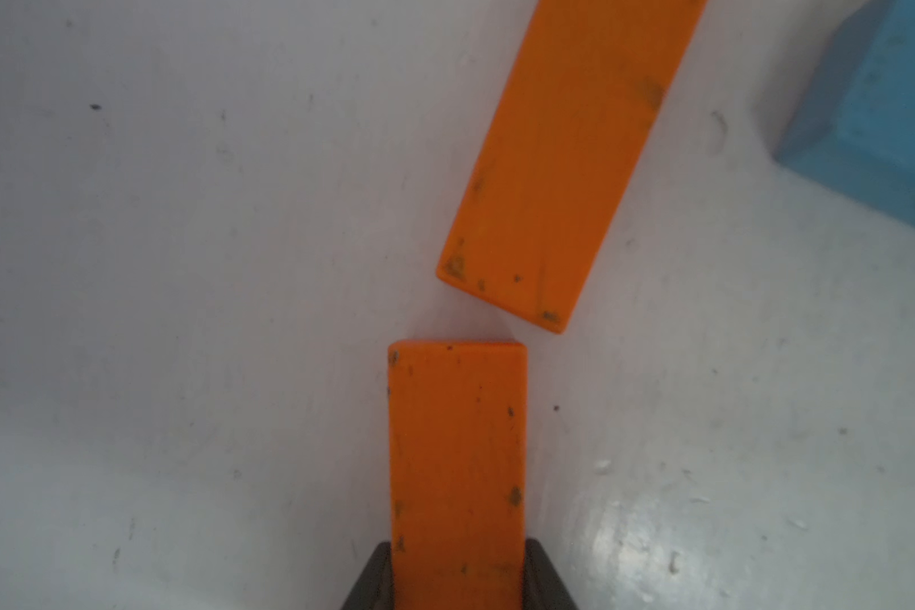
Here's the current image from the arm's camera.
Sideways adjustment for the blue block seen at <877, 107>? Right: 7.7 centimeters.
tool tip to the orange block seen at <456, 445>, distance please Around 3.5 centimeters.
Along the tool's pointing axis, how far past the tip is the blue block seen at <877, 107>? Around 1.5 centimeters.
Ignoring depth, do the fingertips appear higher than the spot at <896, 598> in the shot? Yes.
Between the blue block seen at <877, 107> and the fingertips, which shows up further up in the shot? The blue block seen at <877, 107>.
